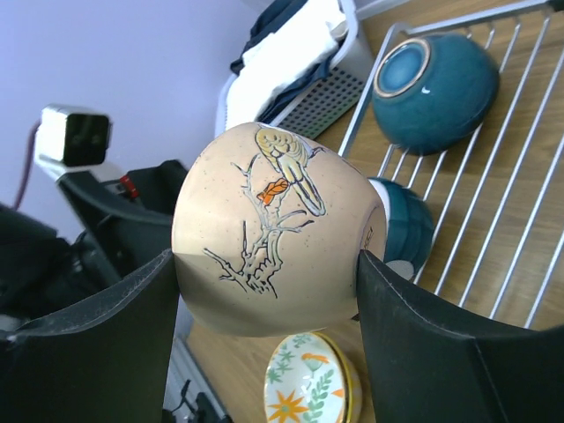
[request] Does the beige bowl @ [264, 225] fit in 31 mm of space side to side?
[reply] no
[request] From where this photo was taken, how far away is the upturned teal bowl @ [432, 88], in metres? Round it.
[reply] The upturned teal bowl @ [432, 88] has a depth from the camera of 0.30 m.
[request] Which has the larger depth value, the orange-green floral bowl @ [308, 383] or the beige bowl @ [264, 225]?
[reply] Of the orange-green floral bowl @ [308, 383] and the beige bowl @ [264, 225], the one with the larger depth is the orange-green floral bowl.
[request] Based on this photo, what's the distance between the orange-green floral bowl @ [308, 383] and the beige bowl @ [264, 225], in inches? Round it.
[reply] The real-world distance between the orange-green floral bowl @ [308, 383] and the beige bowl @ [264, 225] is approximately 14 in.
